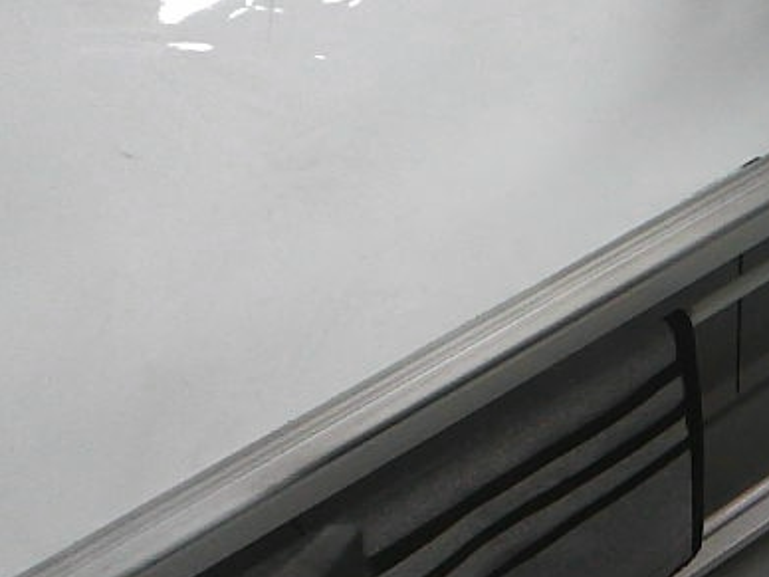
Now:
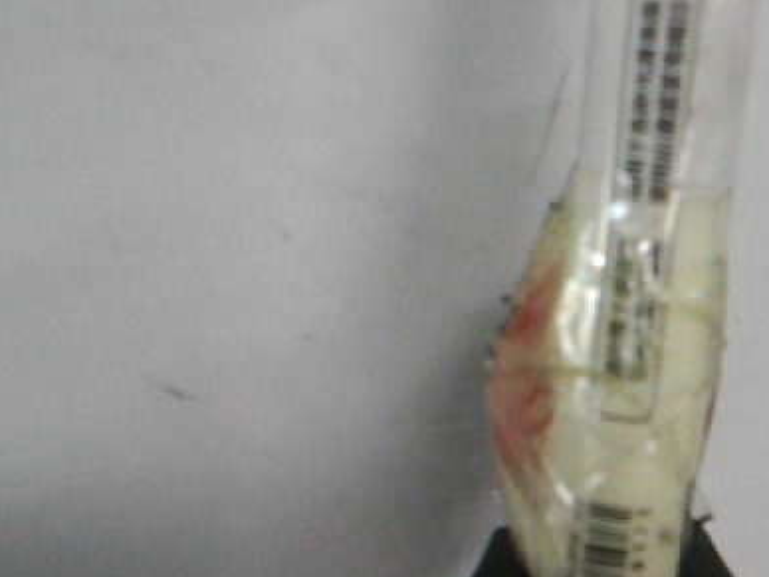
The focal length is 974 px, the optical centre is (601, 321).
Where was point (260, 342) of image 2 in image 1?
[160, 128]
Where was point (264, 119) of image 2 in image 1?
[143, 23]
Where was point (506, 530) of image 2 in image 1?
on the gripper
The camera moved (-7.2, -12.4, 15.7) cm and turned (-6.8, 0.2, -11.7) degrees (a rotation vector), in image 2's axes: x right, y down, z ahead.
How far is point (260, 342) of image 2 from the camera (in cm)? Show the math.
Same point in image 1: (160, 128)
Lens distortion: small
Without the rotation = (160, 128) rotated by (6.8, -0.2, 11.7) degrees = (202, -86)
Shift in y = -86 - 342 = -428 px
Pixels from centre = -86 - 321 = -407 px
Depth = (focal length · move down - pixels from centre · move ahead) / shift = (974 · (-12.4) - (-407) · 15.7) / (-428) = (-12077.6 - (-6389.9)) / (-428) = -5687.7 / (-428) = 13.3 cm
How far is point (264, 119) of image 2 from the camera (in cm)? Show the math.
Same point in image 1: (143, 23)
Lens distortion: small
Without the rotation = (143, 23) rotated by (6.8, -0.2, 11.7) degrees = (201, -202)
Shift in y = -202 - 119 = -321 px
Pixels from centre = -202 - 321 = -523 px
Depth = (focal length · move down - pixels from centre · move ahead) / shift = (974 · (-12.4) - (-523) · 15.7) / (-321) = (-12077.6 - (-8211.1)) / (-321) = -3866.5 / (-321) = 12.0 cm
